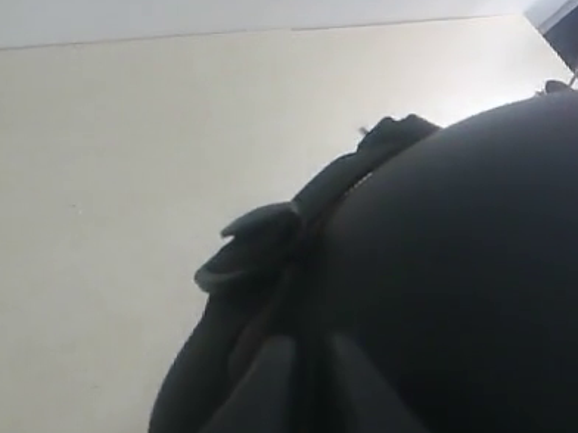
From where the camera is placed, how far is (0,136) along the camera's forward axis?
0.55m

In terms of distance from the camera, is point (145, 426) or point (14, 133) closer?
point (145, 426)

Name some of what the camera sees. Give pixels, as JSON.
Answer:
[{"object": "helmet", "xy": [552, 351]}]

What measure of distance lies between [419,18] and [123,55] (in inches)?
31.08

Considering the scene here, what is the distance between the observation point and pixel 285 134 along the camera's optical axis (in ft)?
2.65

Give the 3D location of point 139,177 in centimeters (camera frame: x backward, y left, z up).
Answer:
(-61.6, 12.5, 3.3)

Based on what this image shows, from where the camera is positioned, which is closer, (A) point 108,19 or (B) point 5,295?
(B) point 5,295

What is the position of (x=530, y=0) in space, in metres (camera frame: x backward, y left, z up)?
(-1.920, -0.641, 0.574)

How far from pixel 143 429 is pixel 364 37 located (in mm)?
823

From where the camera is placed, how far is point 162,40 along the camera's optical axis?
77.0 cm

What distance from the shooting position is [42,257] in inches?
19.97

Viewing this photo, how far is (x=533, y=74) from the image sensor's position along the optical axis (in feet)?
5.59

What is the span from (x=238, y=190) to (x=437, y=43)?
2.645ft

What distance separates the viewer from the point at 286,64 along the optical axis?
0.92m

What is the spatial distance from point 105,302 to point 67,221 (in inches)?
2.75

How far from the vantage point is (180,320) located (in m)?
0.55

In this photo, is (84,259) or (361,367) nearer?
(361,367)

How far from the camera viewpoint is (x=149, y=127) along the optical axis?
0.67 metres
